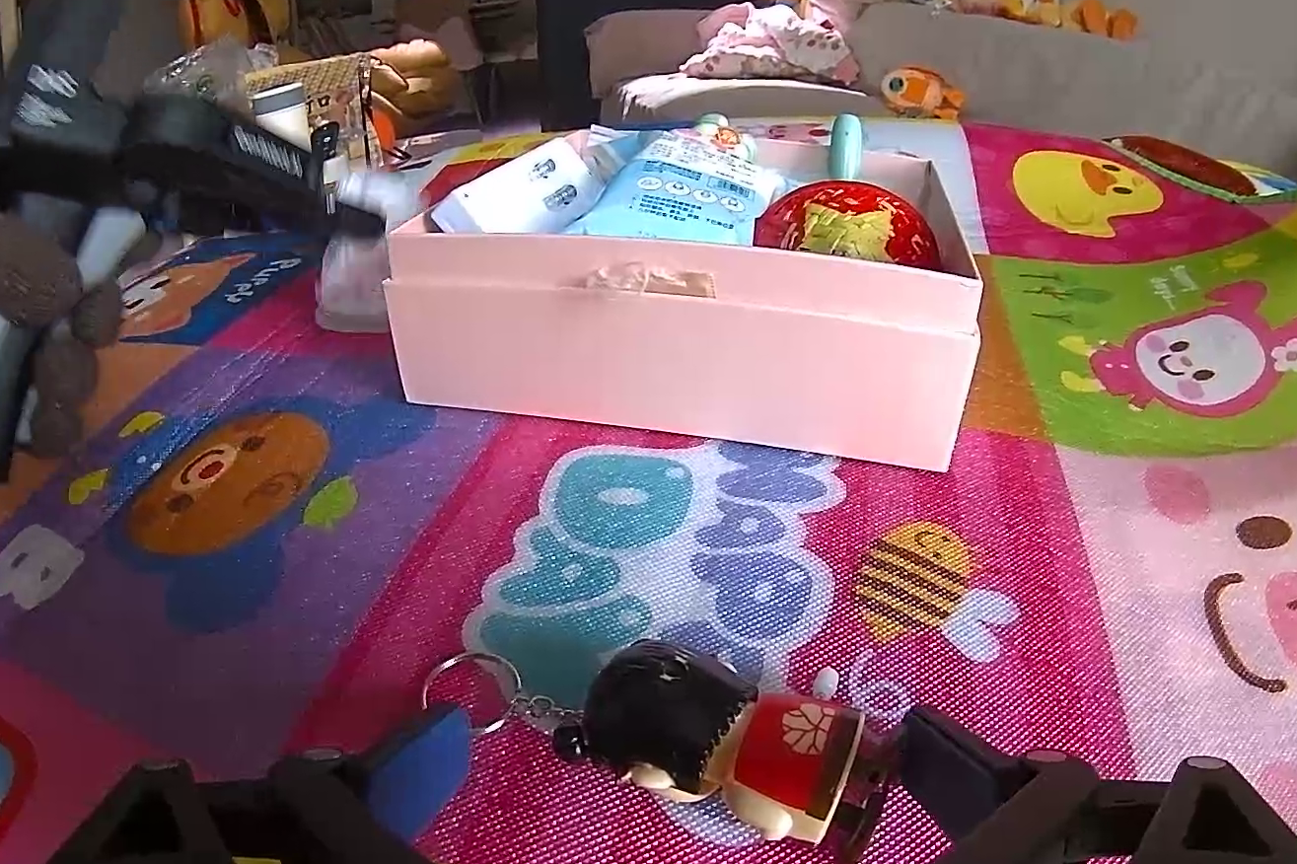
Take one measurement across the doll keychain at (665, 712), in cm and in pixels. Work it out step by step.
Actual size ≈ 2.8 cm
Endpoints: (639, 785), (689, 650)
Apparent size = √((689 − 639)² + (785 − 650)²) = 144 px
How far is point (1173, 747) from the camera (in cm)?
14.8
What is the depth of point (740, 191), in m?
0.253
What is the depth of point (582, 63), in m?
2.017
